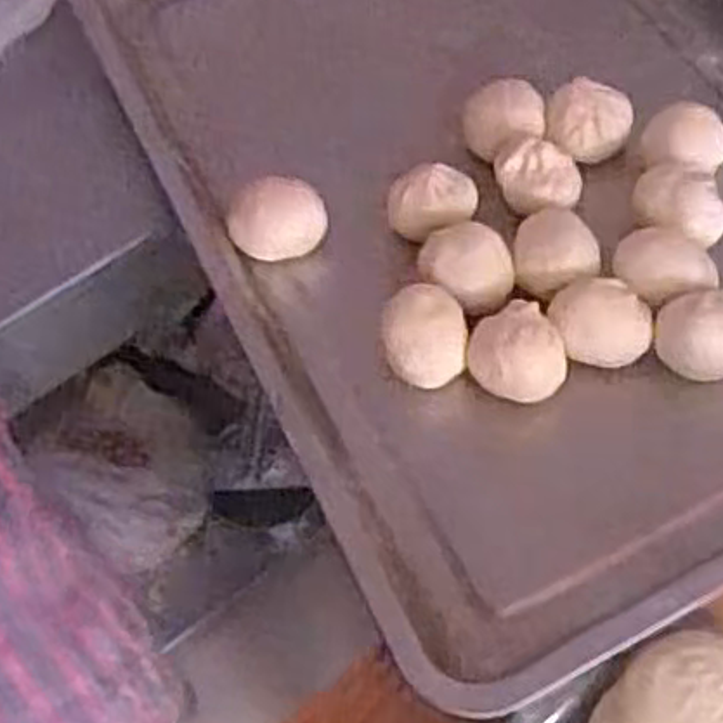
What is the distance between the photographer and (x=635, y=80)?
0.730 metres

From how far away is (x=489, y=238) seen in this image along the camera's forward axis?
2.025 feet

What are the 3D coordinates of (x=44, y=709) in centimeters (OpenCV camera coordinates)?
(-10.5, 11.5, 40.9)

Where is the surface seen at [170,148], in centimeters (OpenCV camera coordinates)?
(-11.4, -13.0, 69.5)

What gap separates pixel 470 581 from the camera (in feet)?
1.825

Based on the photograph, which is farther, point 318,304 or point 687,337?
point 318,304

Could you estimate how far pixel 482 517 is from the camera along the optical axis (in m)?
0.576

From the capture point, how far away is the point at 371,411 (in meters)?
0.613

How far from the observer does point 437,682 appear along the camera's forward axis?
0.491 m

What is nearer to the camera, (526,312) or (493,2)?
(526,312)

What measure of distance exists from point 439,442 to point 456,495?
0.108ft

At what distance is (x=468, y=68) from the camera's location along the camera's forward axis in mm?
770

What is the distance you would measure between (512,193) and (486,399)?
0.401ft

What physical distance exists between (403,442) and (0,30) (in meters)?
0.390

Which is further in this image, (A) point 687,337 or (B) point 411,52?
(B) point 411,52

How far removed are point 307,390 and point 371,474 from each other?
54mm

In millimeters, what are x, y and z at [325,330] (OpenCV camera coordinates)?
(-19, -18, 637)

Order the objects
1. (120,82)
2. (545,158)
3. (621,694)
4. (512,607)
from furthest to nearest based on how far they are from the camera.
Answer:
(120,82) > (545,158) > (512,607) > (621,694)

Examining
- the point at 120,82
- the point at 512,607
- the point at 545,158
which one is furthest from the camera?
the point at 120,82

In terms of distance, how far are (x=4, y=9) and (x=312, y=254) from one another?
284 mm

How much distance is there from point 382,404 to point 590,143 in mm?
211

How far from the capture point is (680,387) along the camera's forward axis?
1.974 ft

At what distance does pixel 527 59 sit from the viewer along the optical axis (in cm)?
75.9
